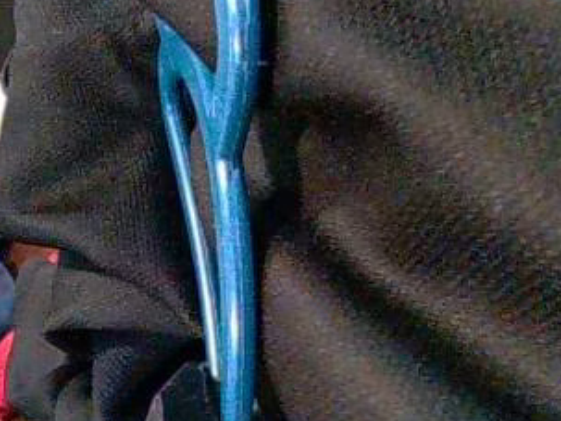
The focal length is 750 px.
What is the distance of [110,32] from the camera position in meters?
0.12

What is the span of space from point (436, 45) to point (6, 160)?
76 mm

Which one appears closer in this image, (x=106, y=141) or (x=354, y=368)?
(x=354, y=368)

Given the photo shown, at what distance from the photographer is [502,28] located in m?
0.07

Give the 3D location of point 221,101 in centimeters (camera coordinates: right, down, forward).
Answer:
(-0.7, -1.2, 8.3)

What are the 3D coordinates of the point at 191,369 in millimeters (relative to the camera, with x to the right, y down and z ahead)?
(-11, 21, 95)

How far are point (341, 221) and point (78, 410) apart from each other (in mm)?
100

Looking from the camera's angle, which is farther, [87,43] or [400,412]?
[87,43]

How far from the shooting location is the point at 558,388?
2.61 inches

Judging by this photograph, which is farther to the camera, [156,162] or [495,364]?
[156,162]

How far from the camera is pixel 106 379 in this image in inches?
4.72

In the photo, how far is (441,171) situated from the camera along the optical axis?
0.235 ft

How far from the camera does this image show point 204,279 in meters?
0.10

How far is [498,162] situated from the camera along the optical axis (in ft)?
0.22

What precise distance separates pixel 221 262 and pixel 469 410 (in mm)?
32

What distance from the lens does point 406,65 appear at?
70 millimetres

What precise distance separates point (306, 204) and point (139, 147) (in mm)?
41

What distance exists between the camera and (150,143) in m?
0.12

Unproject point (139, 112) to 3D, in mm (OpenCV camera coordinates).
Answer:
(-22, -15, 117)

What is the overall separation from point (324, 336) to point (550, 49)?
34 mm
